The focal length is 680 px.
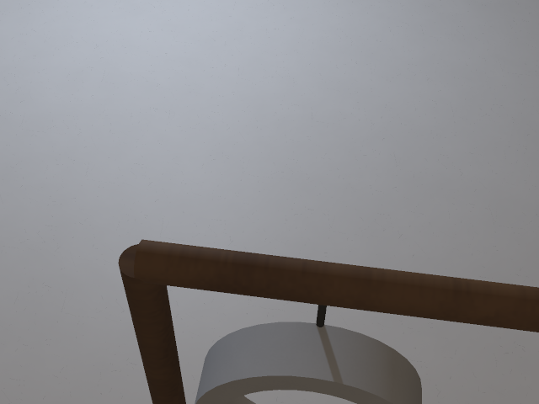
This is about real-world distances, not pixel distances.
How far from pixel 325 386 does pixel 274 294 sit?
43 mm

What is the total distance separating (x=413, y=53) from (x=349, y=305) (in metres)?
0.972

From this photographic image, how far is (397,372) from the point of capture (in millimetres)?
270

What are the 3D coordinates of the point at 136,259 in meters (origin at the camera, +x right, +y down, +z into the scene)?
(-0.048, 0.021, 0.247)

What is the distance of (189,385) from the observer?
0.726 metres

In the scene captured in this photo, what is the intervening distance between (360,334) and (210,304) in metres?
0.543

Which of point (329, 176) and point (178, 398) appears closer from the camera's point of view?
point (178, 398)

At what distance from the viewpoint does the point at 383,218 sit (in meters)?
0.893

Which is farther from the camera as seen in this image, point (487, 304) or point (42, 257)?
point (42, 257)

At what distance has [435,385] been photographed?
0.732 m

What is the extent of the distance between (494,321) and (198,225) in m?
0.664

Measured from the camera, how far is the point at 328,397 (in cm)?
72.0

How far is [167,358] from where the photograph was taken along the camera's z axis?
29.6 centimetres

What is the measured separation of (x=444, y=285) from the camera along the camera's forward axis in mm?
239

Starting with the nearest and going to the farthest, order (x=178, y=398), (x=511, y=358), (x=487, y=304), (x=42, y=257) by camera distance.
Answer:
1. (x=487, y=304)
2. (x=178, y=398)
3. (x=511, y=358)
4. (x=42, y=257)

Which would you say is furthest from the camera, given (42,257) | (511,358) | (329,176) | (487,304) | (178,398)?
(329,176)

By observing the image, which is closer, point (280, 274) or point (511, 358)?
point (280, 274)

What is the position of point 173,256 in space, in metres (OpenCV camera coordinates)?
(-0.035, 0.020, 0.246)

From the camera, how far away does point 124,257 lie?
0.839 feet

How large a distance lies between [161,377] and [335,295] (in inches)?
4.22

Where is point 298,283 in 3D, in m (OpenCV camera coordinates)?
(0.010, 0.029, 0.242)

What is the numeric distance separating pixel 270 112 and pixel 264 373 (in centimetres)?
80.4

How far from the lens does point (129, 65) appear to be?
43.75 inches
